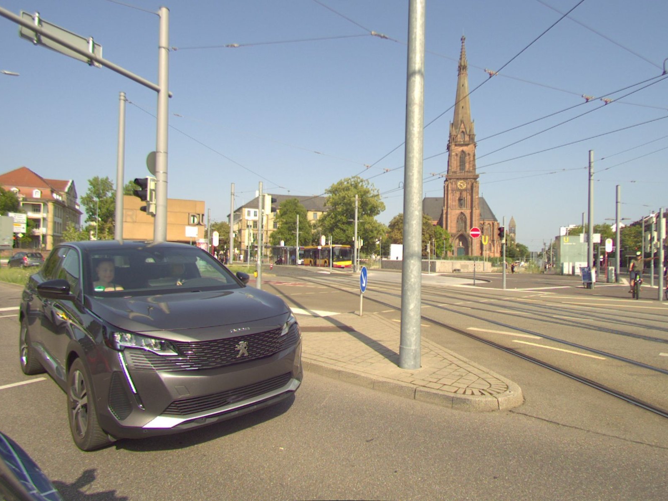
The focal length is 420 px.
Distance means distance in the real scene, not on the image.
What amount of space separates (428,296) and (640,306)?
7.24 m

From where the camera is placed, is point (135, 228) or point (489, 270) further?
point (489, 270)

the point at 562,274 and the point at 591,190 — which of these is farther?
the point at 562,274

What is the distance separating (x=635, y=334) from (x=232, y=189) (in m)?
30.7

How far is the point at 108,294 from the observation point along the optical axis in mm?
4865

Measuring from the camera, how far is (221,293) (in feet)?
13.7

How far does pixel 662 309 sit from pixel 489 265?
38.9m

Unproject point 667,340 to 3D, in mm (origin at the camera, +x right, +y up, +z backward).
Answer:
(6089, -1602, -7439)

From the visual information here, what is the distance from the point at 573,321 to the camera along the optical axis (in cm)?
982

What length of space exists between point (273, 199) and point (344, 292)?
7.04m

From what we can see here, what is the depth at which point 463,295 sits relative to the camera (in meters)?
17.7

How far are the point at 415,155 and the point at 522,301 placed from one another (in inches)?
482

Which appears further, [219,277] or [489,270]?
[489,270]

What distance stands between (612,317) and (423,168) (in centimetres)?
923

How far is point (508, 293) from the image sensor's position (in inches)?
738

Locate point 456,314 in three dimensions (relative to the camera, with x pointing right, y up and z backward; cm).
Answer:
(327, -166, -1101)

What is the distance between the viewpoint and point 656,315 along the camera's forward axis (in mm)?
11520

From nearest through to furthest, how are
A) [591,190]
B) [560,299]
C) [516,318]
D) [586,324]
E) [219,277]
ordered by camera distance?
1. [219,277]
2. [586,324]
3. [516,318]
4. [560,299]
5. [591,190]

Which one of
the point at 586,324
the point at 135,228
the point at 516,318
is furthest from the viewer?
the point at 135,228

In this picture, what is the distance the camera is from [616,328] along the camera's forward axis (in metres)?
8.94

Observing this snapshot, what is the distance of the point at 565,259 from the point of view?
145ft

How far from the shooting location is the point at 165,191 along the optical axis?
1028 centimetres

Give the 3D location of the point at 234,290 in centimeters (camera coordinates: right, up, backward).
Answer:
(-103, -40, -437)
